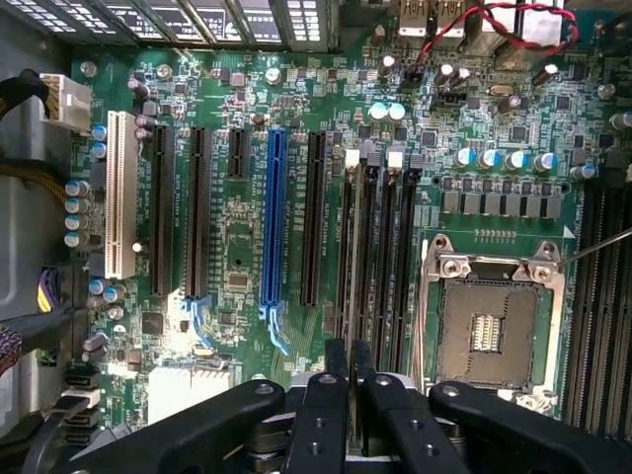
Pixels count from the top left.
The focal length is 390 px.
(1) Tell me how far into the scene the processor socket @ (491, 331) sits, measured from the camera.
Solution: 20.5 cm
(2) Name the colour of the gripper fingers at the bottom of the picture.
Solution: Black
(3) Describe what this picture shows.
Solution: A black robotic gripper reaches over a green computer motherboard with expansion slots, memory slots and an exposed processor socket inside a metal case.
